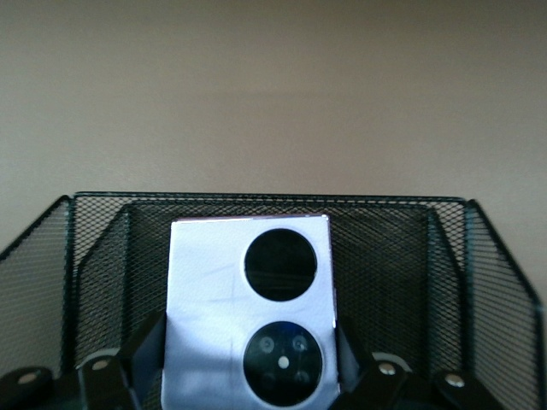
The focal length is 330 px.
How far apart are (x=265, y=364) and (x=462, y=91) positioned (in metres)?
0.254

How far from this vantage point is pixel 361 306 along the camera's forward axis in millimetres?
255

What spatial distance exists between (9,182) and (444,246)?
0.356 metres

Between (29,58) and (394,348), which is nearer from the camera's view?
(394,348)

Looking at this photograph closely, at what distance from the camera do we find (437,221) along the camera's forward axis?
248mm

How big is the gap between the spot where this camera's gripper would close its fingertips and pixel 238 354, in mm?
23

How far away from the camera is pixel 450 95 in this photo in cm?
26.4

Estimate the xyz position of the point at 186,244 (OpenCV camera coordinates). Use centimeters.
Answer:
(-4.2, 1.8, 15.4)

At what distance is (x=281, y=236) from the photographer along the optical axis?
0.153m

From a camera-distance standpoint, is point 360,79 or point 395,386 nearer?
point 395,386

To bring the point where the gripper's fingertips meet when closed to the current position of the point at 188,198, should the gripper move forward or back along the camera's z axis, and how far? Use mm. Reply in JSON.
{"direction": "forward", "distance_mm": 79}

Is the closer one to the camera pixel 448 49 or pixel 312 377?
pixel 312 377

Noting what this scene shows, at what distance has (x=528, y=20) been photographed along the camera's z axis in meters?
0.263

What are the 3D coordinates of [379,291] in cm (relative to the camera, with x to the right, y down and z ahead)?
(8.0, 6.6, 25.5)

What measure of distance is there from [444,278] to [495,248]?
70 millimetres

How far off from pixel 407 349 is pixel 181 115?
0.260 meters

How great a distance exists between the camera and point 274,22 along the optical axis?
27.9cm

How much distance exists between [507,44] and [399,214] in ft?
0.536

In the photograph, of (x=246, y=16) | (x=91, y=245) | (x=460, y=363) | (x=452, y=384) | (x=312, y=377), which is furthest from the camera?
(x=246, y=16)

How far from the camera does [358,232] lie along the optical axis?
259 mm

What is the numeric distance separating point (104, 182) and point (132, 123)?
0.183 ft

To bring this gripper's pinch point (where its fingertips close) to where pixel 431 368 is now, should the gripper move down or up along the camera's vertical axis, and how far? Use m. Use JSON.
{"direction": "down", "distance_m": 0.061}

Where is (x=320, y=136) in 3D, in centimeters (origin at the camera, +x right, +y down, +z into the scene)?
(3.7, -5.7, 26.9)

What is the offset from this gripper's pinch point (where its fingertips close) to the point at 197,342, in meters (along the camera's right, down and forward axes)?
(-0.023, -0.001, -0.020)

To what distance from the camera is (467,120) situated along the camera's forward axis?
261 mm

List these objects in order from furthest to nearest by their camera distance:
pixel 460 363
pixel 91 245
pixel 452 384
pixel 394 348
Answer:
1. pixel 394 348
2. pixel 91 245
3. pixel 460 363
4. pixel 452 384

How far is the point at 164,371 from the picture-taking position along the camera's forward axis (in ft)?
0.463
